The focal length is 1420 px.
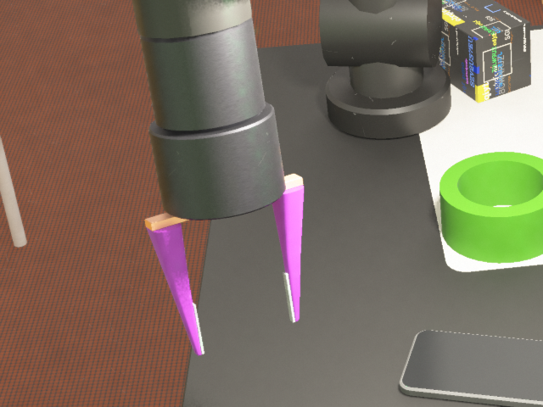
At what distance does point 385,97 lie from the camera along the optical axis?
4.673ft

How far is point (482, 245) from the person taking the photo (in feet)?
4.00

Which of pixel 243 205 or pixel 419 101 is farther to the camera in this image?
pixel 419 101

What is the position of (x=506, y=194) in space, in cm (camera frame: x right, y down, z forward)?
(21.5, -0.8, 129.3)

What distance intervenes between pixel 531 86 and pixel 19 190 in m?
1.95

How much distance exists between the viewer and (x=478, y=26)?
4.754ft

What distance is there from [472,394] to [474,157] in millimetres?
283

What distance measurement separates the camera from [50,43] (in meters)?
3.89

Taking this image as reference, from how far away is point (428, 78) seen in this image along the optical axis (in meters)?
1.45

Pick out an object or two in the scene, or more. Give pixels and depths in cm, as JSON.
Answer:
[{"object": "box", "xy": [484, 48], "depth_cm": 143.6}]

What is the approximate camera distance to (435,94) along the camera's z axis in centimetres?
142.0

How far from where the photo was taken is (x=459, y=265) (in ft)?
4.03

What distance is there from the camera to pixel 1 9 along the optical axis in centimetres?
412.3

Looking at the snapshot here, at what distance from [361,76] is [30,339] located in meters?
1.49

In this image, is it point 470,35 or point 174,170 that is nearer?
point 174,170

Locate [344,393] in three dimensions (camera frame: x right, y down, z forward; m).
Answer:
(0.056, 0.148, 1.105)

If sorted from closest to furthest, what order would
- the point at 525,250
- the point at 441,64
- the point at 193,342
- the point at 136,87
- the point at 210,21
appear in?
the point at 210,21, the point at 193,342, the point at 525,250, the point at 441,64, the point at 136,87

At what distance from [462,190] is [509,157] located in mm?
53
